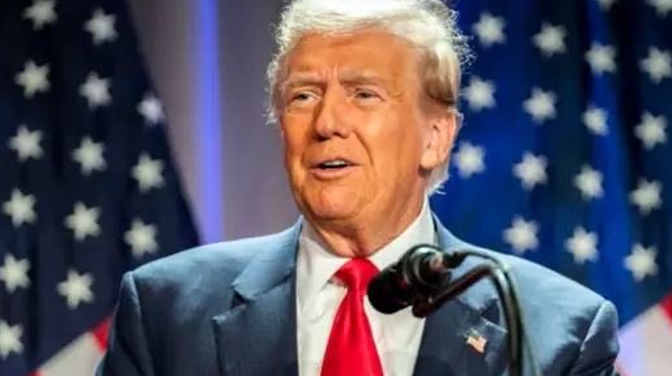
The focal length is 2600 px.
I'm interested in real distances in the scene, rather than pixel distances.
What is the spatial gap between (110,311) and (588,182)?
108cm

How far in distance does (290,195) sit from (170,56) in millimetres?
415

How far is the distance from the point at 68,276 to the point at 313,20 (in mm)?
1547

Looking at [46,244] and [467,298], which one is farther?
[46,244]

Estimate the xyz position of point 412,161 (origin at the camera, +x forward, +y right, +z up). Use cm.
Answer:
(430, 13, 4)

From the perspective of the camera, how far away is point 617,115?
18.6 feet

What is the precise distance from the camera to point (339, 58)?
4.22 metres

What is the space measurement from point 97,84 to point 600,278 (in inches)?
46.8

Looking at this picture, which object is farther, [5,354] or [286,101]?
[5,354]

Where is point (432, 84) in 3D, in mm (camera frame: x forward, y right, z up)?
(4394, 162, 175)

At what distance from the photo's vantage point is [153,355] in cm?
417

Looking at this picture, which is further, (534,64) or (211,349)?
(534,64)

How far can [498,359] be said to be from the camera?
4032 millimetres

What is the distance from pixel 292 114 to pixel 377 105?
138 mm

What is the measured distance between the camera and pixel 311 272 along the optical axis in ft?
14.0

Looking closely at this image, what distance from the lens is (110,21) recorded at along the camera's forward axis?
19.0ft

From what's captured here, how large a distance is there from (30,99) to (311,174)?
1.80 m

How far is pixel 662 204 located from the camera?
18.5 ft

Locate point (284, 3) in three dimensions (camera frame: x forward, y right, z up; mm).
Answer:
(5761, -114, 409)

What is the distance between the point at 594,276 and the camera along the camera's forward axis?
5.62 metres

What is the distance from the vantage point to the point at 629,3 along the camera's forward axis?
5725 millimetres
